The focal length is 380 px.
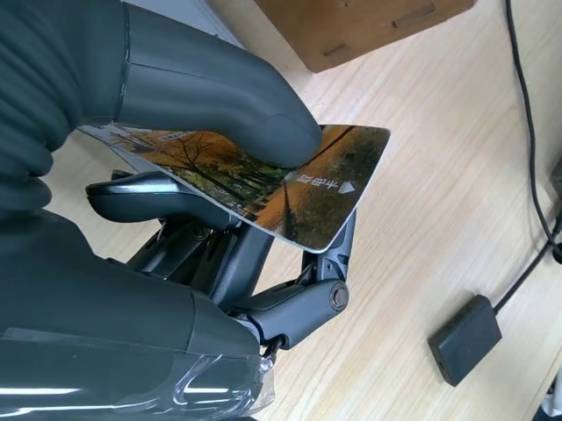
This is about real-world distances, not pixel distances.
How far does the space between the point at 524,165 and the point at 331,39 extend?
0.265 metres

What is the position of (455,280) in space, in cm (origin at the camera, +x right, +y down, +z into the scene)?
(15.9, 6.4, 33.1)

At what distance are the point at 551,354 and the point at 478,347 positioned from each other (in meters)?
0.157

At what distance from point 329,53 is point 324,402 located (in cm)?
25.2

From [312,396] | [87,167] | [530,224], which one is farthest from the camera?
[530,224]

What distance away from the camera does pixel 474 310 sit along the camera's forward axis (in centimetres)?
33.0

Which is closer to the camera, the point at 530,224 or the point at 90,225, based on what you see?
the point at 90,225

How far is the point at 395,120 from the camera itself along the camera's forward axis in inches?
11.23

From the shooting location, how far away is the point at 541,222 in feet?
1.166

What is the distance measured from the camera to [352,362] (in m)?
0.297

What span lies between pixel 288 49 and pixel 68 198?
15.7 cm

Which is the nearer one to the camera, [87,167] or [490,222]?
[87,167]

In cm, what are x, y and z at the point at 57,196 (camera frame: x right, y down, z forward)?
(-11.8, -0.8, 21.0)

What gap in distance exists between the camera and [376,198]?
287 mm

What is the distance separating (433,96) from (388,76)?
4.8cm

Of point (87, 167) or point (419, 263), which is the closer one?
point (87, 167)

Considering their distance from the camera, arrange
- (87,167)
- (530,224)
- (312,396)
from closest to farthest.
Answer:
(87,167) < (312,396) < (530,224)

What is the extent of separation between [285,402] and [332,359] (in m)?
0.046

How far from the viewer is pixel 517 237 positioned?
36.0cm

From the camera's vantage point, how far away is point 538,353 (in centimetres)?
39.8

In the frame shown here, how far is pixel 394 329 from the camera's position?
310 millimetres

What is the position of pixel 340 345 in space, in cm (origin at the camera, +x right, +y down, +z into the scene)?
(4.7, 10.5, 29.0)

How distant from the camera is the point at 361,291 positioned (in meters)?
0.292
